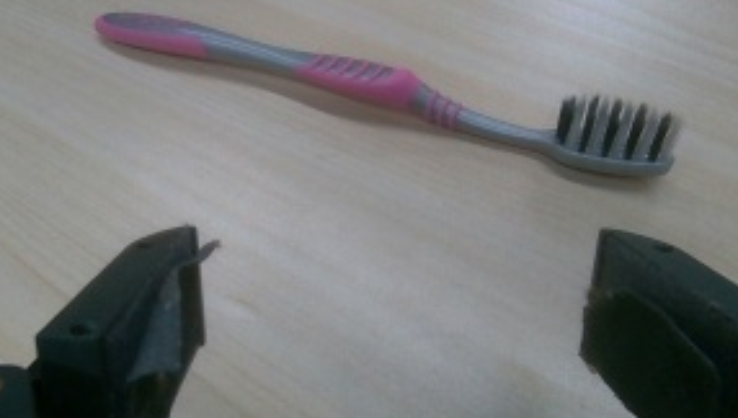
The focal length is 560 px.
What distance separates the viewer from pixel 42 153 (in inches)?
6.78

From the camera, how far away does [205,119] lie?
0.178 m

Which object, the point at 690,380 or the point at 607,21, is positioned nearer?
the point at 690,380

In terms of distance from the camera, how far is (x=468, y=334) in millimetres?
140

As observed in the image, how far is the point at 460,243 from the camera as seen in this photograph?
154 millimetres

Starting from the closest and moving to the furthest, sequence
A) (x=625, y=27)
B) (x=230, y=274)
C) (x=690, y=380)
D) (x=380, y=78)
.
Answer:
(x=690, y=380) < (x=230, y=274) < (x=380, y=78) < (x=625, y=27)

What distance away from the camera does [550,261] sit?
150 mm

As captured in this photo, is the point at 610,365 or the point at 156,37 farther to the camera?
the point at 156,37

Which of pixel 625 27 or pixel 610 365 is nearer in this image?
pixel 610 365

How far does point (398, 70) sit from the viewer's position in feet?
0.562

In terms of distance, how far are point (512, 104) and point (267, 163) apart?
78 mm

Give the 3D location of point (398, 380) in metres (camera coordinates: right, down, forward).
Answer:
(0.007, 0.041, 0.135)

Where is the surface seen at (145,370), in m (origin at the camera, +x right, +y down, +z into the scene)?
(-0.029, 0.021, 0.071)

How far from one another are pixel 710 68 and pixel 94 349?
0.635 ft

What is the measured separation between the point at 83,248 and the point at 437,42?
5.11 inches

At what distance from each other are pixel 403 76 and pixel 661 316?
110mm

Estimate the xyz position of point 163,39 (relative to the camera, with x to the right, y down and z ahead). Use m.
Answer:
(-0.069, -0.057, 0.187)

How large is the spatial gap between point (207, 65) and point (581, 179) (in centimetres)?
12.6

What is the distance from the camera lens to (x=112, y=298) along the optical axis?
0.070 m

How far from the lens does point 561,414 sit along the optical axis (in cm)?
13.0

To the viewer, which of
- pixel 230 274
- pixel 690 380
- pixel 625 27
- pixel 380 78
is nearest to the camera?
pixel 690 380

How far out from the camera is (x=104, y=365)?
0.202 ft

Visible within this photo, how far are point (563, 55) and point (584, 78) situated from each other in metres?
0.011
